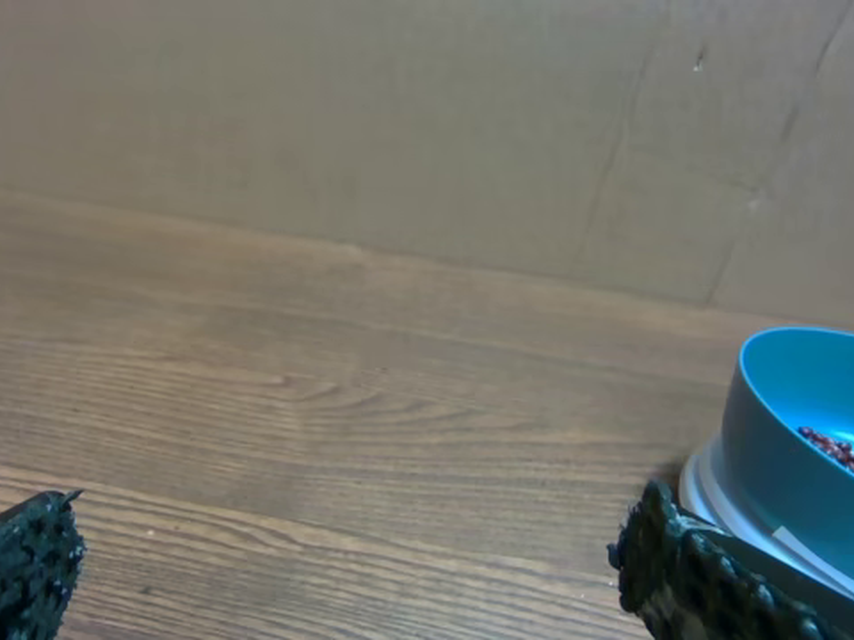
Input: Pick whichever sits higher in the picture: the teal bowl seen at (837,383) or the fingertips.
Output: the teal bowl seen at (837,383)
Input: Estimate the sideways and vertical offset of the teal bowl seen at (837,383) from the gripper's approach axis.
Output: right: 0.283m and down: 0.111m
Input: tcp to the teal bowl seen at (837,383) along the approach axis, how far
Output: 0.220m
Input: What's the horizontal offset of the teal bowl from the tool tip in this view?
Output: right: 0.283m
